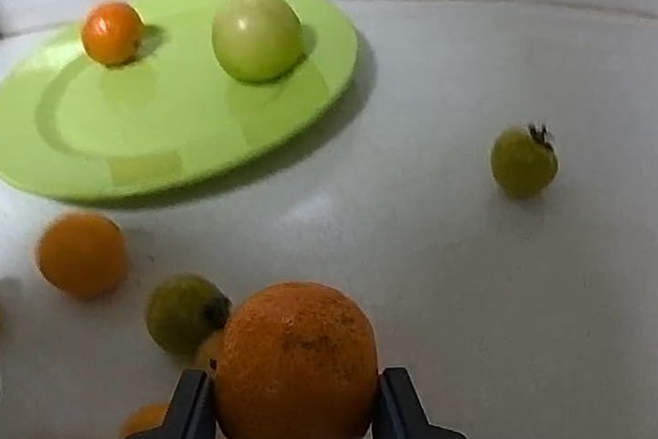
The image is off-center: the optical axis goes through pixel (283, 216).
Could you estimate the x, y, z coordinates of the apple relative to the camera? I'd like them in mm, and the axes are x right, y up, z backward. (-18, 100, -272)
